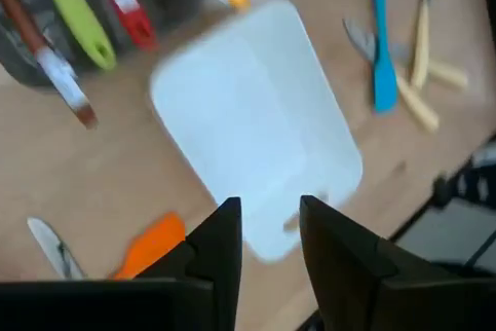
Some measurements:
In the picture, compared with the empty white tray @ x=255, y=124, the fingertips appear lower.
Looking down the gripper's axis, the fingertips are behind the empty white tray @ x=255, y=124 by 24.7 centimeters.
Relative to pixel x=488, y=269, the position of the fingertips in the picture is higher.
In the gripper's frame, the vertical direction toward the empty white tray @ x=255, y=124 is down.
